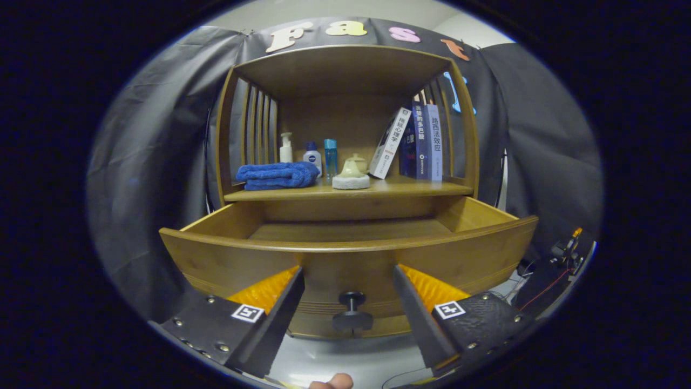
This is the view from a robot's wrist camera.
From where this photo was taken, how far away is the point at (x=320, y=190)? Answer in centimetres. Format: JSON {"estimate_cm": 32.9}
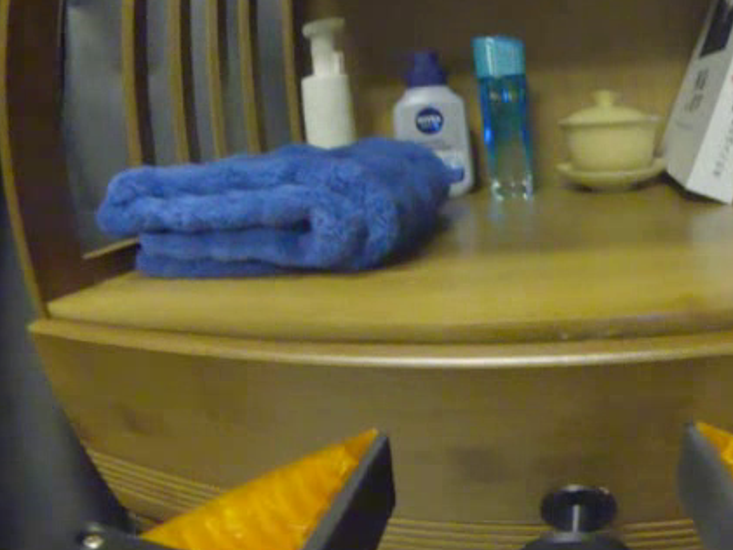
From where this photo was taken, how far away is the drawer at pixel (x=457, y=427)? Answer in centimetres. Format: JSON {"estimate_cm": 18.8}
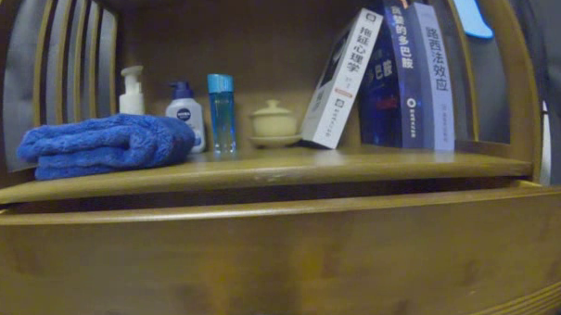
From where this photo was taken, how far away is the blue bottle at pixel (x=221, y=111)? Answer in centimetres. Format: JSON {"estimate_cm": 46.8}
